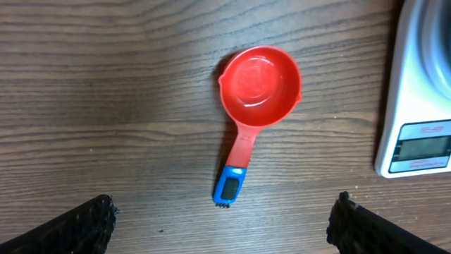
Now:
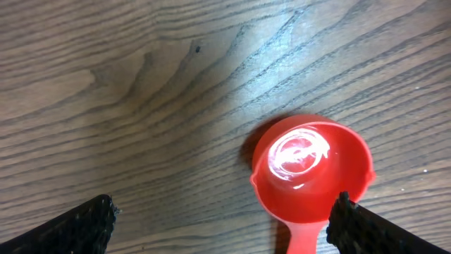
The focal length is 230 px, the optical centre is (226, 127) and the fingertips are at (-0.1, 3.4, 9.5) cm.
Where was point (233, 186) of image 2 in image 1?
[201, 96]
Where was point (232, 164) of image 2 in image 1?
[204, 78]
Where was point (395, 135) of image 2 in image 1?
[321, 86]
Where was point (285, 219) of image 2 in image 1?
[237, 119]
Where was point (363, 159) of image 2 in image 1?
[296, 81]
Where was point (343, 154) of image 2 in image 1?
[284, 78]
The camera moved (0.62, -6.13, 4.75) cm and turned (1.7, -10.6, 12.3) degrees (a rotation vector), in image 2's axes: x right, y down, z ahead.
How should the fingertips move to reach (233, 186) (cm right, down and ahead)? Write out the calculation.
In image 1: (201, 96)
Lens distortion: small
Corrected for the turn = (201, 96) rotated by (-1.7, 10.6, -12.3) degrees = (238, 104)
Shift in y = 104 - 186 = -82 px
Pixels from centre = 104 - 127 = -23 px
Depth = (focal length * move down - pixels from centre * move ahead) / shift = (230 * (-6.13) - (-23) * 4.75) / (-82) = (-1409.9 - (-109.25)) / (-82) = -1300.65 / (-82) = 15.9 cm
Right of the camera = (x - centre x) * depth / focal length = (233 - 226) * 15.9 / 230 = 0.5 cm
Down from the camera = (y - centre y) * depth / focal length = (186 - 127) * 15.9 / 230 = 4.1 cm
From the fingertips = (right, down, depth) - fingertips = (0.5, 4.1, 15.9) - (-0.1, 3.4, 9.5) = (0.6, 0.7, 6.4) cm
Between the fingers? no
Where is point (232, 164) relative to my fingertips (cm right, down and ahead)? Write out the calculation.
In image 1: (204, 78)
Lens distortion: small
Corrected for the turn = (204, 78) rotated by (-1.7, 10.6, -12.3) degrees = (237, 86)
Shift in y = 86 - 164 = -78 px
Pixels from centre = 86 - 127 = -41 px
Depth = (focal length * move down - pixels from centre * move ahead) / shift = (230 * (-6.13) - (-41) * 4.75) / (-78) = (-1409.9 - (-194.75)) / (-78) = -1215.15 / (-78) = 15.6 cm
Right of the camera = (x - centre x) * depth / focal length = (232 - 226) * 15.6 / 230 = 0.4 cm
Down from the camera = (y - centre y) * depth / focal length = (164 - 127) * 15.6 / 230 = 2.5 cm
From the fingertips = (right, down, depth) - fingertips = (0.4, 2.5, 15.6) - (-0.1, 3.4, 9.5) = (0.5, -0.9, 6.1) cm
Between the fingers? no
